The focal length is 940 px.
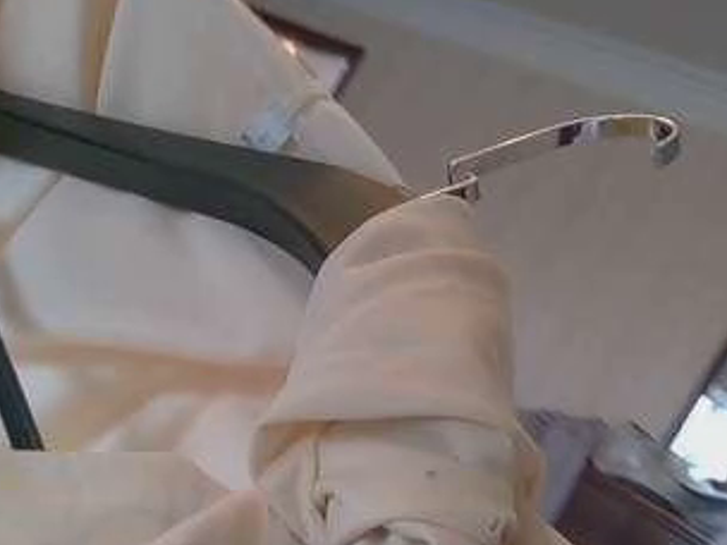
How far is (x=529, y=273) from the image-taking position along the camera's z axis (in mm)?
4051

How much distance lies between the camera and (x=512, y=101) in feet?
14.501

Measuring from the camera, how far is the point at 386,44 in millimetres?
4961

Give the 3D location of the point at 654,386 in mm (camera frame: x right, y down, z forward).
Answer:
(1137, 447, 3622)

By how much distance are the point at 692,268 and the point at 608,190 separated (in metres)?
0.521

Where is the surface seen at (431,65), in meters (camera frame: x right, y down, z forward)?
(0.337, -1.005, 4.747)

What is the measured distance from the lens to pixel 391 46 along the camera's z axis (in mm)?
4935

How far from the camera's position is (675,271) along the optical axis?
374.0 centimetres

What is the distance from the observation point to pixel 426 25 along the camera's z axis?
4.846 metres

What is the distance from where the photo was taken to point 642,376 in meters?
3.660

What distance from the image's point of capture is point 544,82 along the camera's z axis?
14.333ft

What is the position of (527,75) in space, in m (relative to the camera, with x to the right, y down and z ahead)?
(0.756, -0.898, 4.432)

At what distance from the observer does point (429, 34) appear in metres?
4.819
